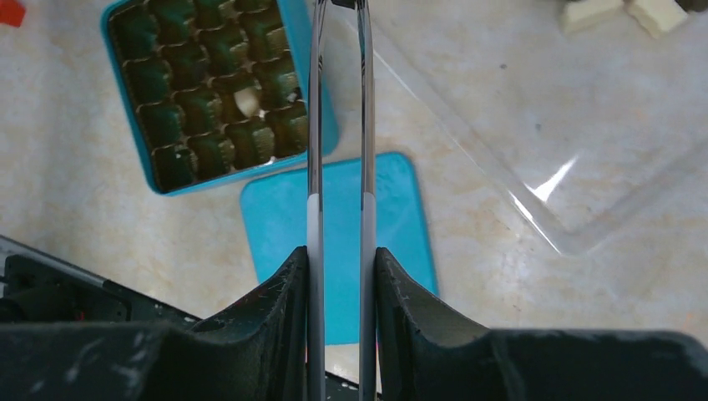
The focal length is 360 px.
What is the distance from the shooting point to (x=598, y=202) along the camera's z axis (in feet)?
1.00

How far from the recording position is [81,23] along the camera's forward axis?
15.98 inches

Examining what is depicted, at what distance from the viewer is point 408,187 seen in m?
0.34

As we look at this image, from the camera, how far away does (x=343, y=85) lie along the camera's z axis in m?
0.34

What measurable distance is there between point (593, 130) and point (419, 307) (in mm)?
296

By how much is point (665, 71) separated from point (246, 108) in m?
0.35

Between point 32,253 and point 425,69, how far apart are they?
0.55 meters

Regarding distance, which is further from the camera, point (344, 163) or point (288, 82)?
point (344, 163)

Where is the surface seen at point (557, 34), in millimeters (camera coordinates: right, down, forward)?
(167, -139, 294)

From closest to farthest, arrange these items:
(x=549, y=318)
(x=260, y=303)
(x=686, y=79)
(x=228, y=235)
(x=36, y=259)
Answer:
(x=260, y=303), (x=686, y=79), (x=549, y=318), (x=228, y=235), (x=36, y=259)

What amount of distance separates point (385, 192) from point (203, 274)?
238 millimetres

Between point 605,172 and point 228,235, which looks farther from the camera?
point 228,235

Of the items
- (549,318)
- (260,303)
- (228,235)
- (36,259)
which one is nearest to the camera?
(260,303)

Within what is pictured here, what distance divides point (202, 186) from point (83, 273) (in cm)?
26.4

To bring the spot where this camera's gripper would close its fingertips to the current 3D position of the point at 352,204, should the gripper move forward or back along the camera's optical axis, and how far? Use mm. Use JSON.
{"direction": "forward", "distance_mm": 203}

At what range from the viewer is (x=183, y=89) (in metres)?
0.34

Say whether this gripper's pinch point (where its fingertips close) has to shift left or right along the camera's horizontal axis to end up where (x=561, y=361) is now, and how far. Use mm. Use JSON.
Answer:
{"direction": "right", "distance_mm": 22}

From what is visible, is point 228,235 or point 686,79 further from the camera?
point 228,235

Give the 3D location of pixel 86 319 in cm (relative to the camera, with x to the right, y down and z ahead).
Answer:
(-34.6, 15.1, 46.1)

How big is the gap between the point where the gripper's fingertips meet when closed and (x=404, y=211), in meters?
0.20

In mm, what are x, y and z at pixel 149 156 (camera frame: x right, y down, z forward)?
(-201, -45, 350)

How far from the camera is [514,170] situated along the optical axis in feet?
1.05

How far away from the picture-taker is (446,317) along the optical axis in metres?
0.08

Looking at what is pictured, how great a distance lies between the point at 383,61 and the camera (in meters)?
0.33

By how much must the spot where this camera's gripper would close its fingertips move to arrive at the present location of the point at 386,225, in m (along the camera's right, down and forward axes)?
(0.035, 0.001, 0.197)

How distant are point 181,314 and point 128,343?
1.515 ft

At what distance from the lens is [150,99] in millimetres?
349
